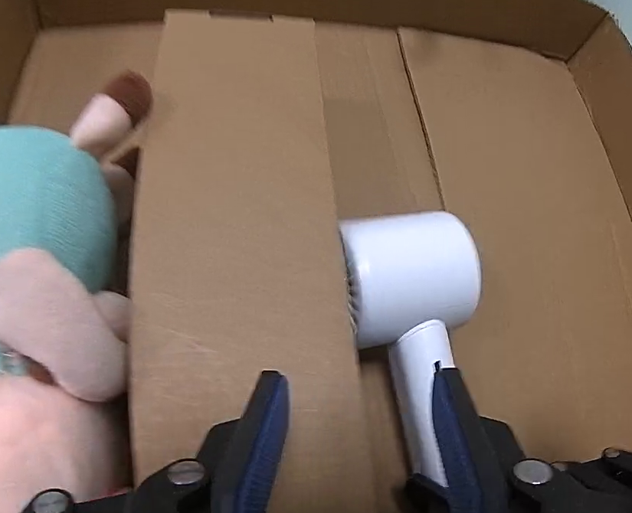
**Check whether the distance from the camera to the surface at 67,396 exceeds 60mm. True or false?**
true

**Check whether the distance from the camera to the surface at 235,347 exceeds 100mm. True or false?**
true

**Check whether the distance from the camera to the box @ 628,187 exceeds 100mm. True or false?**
true

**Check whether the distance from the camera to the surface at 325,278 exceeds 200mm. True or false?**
false

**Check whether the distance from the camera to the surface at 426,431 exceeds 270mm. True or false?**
false

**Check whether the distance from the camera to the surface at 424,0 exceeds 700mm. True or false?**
false

